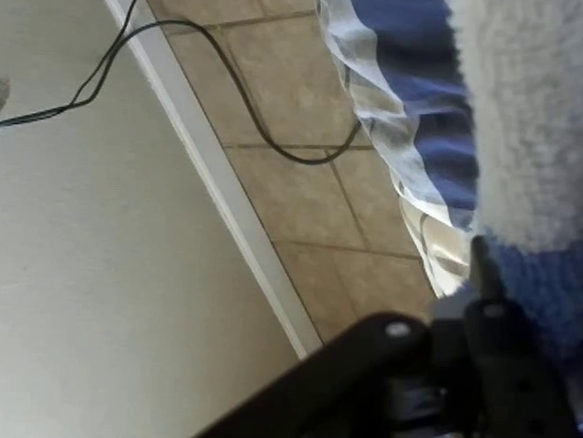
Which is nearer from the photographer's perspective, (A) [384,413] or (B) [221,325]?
(A) [384,413]

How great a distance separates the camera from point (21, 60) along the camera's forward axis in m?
1.530

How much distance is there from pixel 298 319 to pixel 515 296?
2.072 m

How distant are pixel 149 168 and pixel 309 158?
0.394m

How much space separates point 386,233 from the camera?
1727 mm

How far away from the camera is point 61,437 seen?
1.675m

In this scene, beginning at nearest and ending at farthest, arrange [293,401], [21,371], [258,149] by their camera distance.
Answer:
1. [293,401]
2. [21,371]
3. [258,149]

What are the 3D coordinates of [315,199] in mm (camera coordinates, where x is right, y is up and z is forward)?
(67, 52, 1819)

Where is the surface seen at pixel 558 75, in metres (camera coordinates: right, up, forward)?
(0.048, 0.026, 0.118)

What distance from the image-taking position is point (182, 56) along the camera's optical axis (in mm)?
1768

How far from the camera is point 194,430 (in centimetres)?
194.7

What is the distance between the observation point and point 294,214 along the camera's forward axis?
1.918m

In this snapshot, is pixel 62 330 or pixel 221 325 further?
pixel 221 325

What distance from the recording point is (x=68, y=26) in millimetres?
1595

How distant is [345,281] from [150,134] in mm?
662

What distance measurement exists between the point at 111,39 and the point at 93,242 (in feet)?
1.547

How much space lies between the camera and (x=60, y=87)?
5.231 ft

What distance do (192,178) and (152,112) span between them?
207mm

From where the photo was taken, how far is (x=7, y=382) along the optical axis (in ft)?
5.176

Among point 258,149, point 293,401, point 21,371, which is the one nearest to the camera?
point 293,401

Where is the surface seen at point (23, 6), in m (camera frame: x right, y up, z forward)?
(-0.546, 0.444, 1.523)

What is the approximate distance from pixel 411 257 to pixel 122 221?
2.319ft
